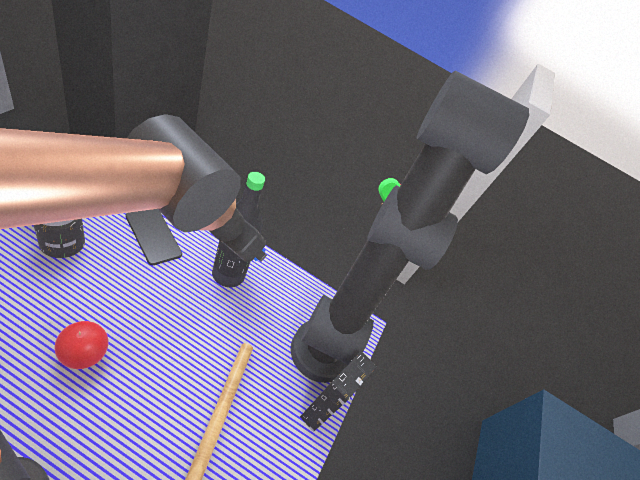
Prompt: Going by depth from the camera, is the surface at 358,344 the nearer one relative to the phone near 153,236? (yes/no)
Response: Yes.

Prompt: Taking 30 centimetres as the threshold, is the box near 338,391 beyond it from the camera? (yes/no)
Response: Yes.

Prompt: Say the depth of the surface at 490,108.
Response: 52.5 centimetres.

